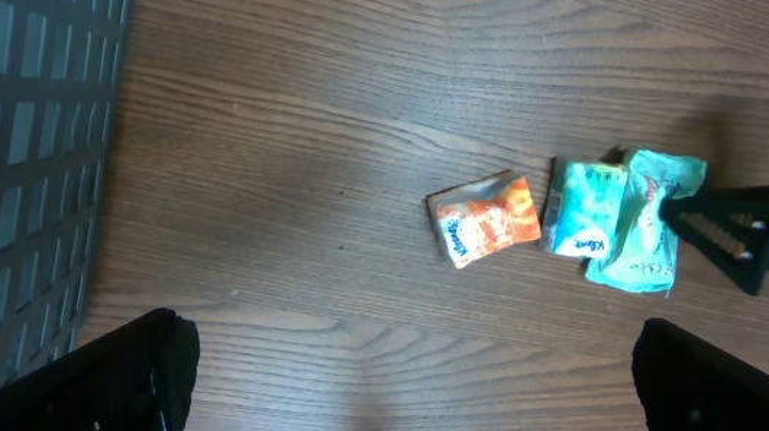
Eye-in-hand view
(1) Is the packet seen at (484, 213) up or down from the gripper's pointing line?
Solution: down
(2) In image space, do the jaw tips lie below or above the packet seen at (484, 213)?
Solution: below
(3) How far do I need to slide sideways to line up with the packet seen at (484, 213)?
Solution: 2.1 inches right
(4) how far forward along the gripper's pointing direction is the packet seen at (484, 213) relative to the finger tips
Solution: 8.7 inches
